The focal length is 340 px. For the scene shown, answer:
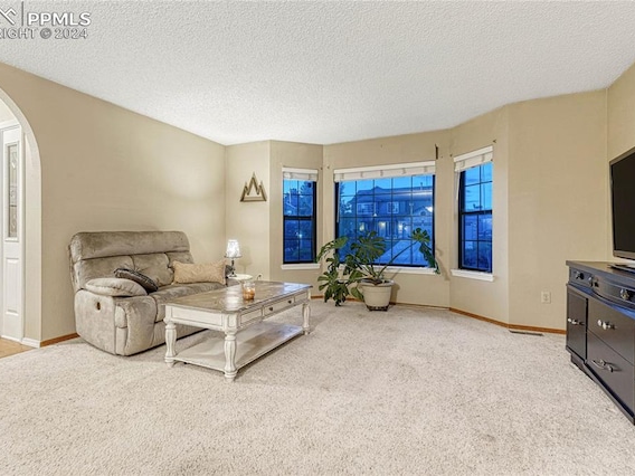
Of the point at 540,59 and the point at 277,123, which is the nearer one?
the point at 540,59

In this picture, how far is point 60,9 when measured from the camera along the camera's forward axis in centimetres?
213

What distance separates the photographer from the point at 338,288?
475 cm

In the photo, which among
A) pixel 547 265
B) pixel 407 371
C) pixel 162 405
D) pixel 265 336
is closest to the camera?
pixel 162 405

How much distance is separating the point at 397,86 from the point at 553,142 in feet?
5.96

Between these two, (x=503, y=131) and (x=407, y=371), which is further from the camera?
(x=503, y=131)

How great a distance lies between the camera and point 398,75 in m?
3.05

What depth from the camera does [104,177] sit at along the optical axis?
3.56 m

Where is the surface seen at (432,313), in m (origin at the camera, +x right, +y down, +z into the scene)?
(1.51, 1.00, 4.49)

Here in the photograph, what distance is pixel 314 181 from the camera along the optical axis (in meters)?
5.43

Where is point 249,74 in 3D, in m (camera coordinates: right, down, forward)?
(-0.61, -1.47, 3.00)

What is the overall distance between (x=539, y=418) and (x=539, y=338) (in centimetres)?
177

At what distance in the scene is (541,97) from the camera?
143 inches

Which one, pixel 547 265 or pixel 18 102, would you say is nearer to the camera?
pixel 18 102

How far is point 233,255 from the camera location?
4.79 m

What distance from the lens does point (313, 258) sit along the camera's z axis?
5.46 metres

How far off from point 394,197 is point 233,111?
8.63ft

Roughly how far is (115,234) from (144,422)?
228cm

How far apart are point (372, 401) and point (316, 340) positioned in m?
1.22

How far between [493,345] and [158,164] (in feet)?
14.1

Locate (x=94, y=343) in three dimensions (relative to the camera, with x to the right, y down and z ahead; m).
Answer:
(-1.95, 0.92, 2.88)

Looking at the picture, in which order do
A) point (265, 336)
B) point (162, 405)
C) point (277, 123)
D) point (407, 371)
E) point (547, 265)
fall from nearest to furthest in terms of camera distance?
point (162, 405), point (407, 371), point (265, 336), point (547, 265), point (277, 123)

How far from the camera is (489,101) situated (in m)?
3.70
